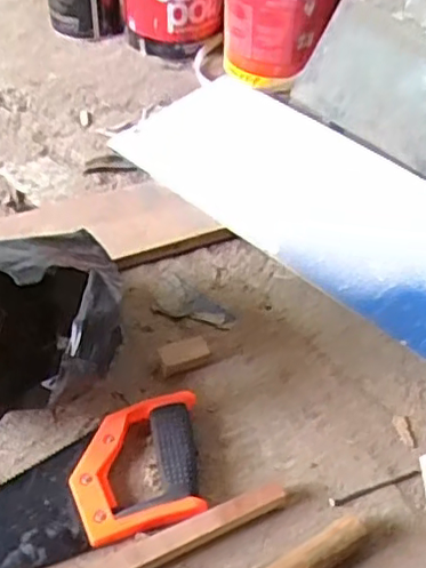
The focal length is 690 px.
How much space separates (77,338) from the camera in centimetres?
52.8

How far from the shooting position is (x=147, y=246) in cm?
78.7

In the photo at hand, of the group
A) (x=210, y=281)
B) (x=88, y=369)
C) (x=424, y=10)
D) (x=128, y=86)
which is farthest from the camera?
(x=128, y=86)

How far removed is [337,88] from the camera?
1.008m

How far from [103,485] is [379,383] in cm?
29.6

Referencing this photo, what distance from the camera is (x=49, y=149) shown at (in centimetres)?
91.4

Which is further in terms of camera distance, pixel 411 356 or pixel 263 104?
pixel 263 104

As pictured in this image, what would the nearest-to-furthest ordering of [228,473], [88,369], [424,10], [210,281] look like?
[88,369] → [228,473] → [210,281] → [424,10]

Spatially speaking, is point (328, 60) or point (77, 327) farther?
point (328, 60)

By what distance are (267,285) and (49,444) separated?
0.978 feet

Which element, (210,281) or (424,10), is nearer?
(210,281)

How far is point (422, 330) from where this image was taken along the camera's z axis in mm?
709

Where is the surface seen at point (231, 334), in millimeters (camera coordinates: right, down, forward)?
(19, 54, 718)

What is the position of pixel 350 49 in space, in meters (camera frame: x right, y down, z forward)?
(0.180, -0.300, 0.968)

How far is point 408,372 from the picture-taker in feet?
2.265

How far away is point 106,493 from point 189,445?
0.284 ft

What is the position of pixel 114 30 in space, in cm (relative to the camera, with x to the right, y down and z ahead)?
(-14.3, -36.3, 108.7)

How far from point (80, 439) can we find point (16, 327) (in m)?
0.136

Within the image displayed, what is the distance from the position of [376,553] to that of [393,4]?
0.688 m

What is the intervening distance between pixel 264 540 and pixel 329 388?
174mm

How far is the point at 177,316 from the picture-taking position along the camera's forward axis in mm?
727

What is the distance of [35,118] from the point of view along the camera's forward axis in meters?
0.955

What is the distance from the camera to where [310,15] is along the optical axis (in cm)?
94.7
